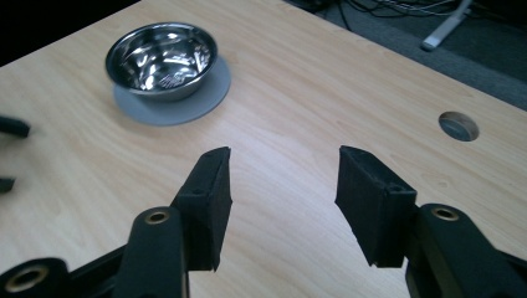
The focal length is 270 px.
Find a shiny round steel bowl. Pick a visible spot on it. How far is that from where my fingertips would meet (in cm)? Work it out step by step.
Where the fingertips would meet: at (284, 164), depth ≈ 11.2 cm
Shiny round steel bowl: at (162, 57), depth ≈ 38.0 cm
Ahead = object depth - fingertip depth = 38.0 - 11.2 = 26.8 cm
Right of the fingertips ≈ -15.1 cm
Down from the fingertips ≈ -13.5 cm
Total distance = sqrt(ahead^2 + right^2 + down^2) = sqrt(26.8^2 + (-15.1)^2 + (-13.5)^2) = 33.6 cm
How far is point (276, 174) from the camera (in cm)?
30.5
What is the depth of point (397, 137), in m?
0.339
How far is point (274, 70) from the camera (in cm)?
39.8
